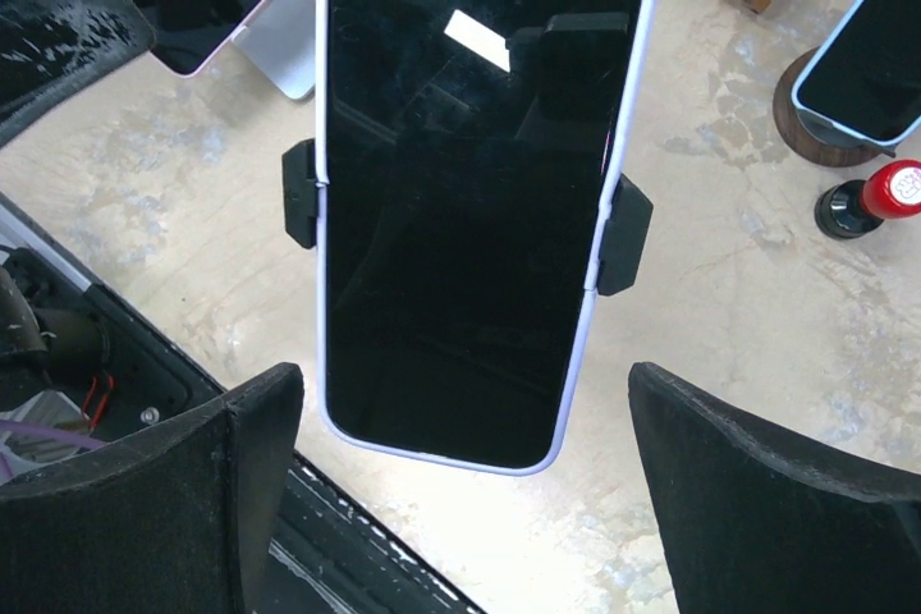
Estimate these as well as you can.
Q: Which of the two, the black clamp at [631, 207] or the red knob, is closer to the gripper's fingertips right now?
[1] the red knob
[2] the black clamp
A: [2]
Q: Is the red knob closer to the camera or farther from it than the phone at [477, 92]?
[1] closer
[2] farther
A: [2]
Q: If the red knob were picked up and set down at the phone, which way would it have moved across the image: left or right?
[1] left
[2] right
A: [1]
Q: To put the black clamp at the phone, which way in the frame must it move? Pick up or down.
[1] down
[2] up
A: [2]
